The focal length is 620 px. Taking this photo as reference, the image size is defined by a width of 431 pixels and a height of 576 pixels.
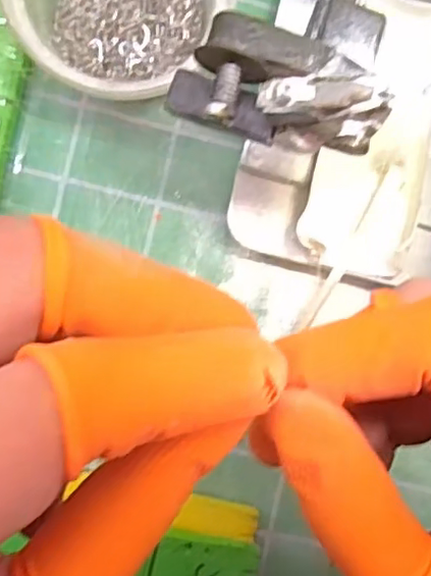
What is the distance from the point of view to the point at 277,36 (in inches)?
7.47

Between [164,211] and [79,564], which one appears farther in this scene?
[164,211]

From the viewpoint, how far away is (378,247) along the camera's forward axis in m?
0.30

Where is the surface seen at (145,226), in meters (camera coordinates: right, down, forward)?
(-0.035, -0.031, 0.323)

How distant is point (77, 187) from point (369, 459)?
0.762ft

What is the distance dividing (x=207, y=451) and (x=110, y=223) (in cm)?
21.0

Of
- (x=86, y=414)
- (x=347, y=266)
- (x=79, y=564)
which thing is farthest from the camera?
(x=347, y=266)

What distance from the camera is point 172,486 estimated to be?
5.00 inches

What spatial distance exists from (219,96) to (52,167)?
15.3 cm

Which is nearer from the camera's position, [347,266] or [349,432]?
[349,432]

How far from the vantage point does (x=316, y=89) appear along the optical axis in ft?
0.63

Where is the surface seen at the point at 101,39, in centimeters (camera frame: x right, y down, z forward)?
(-5.3, -11.8, 30.3)

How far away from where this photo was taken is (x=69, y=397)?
0.09 m

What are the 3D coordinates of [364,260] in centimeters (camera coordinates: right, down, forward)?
(7.4, -1.3, 29.8)

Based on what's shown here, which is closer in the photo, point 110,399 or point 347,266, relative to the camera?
point 110,399

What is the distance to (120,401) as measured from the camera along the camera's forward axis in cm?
9.9

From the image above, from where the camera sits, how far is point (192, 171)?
32.5cm

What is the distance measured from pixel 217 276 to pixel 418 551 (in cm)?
20.4

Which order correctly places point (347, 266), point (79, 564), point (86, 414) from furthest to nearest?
point (347, 266), point (79, 564), point (86, 414)

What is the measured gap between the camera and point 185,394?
109 millimetres

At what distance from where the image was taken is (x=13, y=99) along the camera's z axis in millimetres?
313

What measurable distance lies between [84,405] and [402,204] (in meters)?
0.23

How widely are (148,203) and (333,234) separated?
0.319 ft
